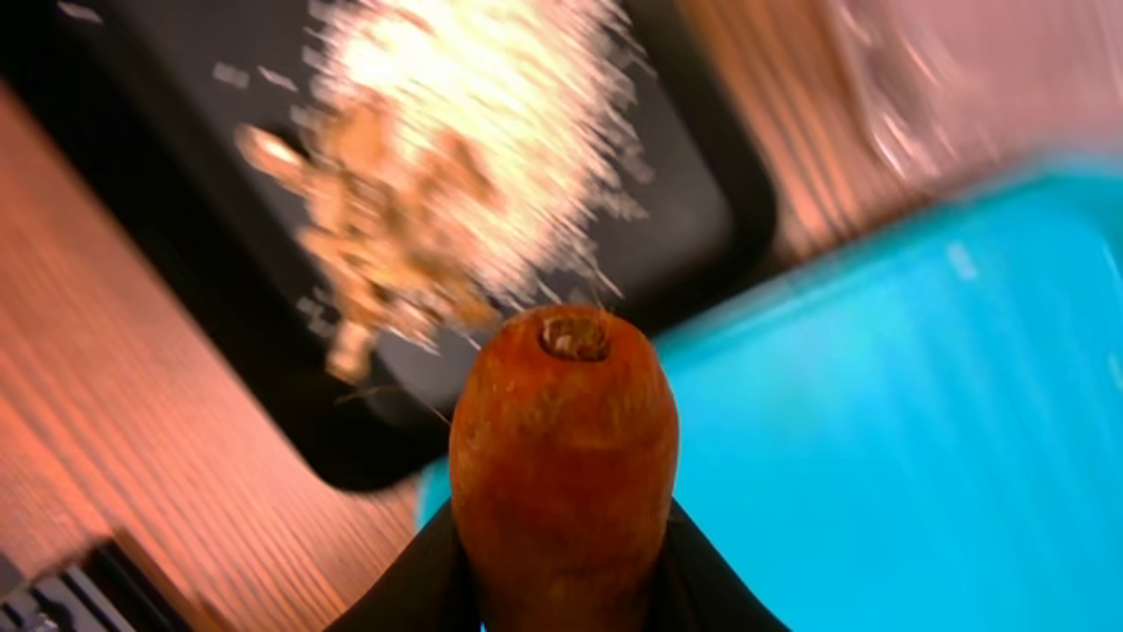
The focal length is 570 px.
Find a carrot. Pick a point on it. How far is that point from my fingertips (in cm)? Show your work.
Where the fingertips would meet: at (557, 519), depth ~ 9.5 cm
Carrot: at (564, 448), depth ~ 6.4 cm
Forward = object depth - fingertip depth = 6.4 - 9.5 = -3.1 cm
Right of the fingertips ~ 0.1 cm
Down from the fingertips ~ -1.9 cm
Distance = sqrt(forward**2 + right**2 + down**2) = sqrt((-3.1)**2 + 0.1**2 + (-1.9)**2) = 3.6 cm
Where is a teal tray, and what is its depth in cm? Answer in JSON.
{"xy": [899, 385], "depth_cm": 21.9}
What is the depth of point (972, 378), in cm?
21.6
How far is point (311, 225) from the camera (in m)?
0.220
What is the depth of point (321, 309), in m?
0.230
